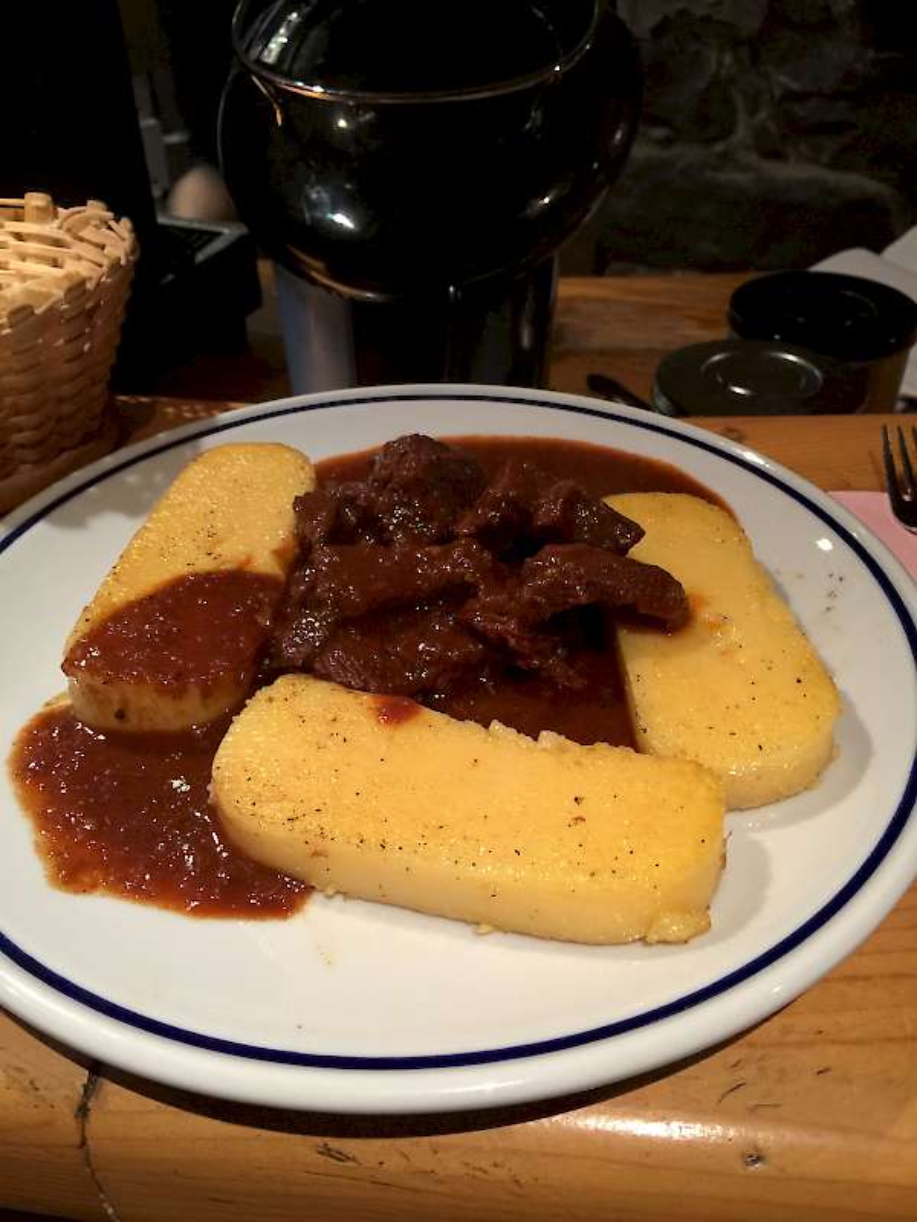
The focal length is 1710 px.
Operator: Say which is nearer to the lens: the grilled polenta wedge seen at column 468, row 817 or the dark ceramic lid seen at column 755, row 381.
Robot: the grilled polenta wedge
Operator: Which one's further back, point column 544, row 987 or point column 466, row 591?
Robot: point column 466, row 591
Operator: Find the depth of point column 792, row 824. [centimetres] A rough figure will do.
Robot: 45cm
